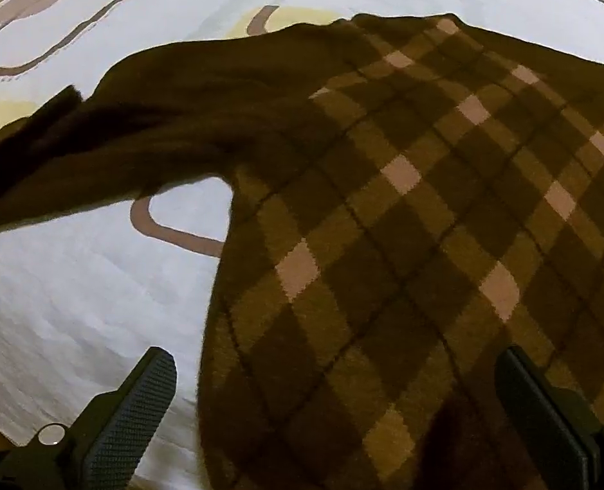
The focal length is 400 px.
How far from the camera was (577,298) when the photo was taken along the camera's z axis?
13.8 cm

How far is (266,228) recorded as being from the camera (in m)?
0.17

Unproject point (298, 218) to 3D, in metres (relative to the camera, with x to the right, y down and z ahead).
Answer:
(-0.001, -0.012, 0.172)

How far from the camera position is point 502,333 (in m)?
0.13

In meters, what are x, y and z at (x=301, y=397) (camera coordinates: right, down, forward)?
(-0.001, 0.054, 0.132)

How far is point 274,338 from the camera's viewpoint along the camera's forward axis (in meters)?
0.14

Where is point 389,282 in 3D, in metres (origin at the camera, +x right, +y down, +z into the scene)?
(0.034, 0.015, 0.150)

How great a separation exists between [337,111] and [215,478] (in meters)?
0.18

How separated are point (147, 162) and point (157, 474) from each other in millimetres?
147

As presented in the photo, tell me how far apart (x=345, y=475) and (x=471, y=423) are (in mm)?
48

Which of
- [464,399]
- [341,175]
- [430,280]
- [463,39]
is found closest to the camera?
[464,399]

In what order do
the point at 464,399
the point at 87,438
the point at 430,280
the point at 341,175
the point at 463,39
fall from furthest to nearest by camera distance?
the point at 463,39 → the point at 341,175 → the point at 430,280 → the point at 464,399 → the point at 87,438

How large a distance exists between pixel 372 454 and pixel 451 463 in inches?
1.12

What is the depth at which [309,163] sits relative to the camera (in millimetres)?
187

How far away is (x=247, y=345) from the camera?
0.14 metres

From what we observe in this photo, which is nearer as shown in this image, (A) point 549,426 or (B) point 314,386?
(A) point 549,426

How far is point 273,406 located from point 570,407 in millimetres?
97

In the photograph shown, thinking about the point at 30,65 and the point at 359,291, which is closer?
the point at 359,291

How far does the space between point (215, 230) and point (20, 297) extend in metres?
0.11

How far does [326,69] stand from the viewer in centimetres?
22.9

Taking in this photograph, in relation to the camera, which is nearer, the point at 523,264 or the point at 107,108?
the point at 523,264

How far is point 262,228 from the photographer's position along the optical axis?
0.563 ft

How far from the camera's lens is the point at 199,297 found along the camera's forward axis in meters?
0.16
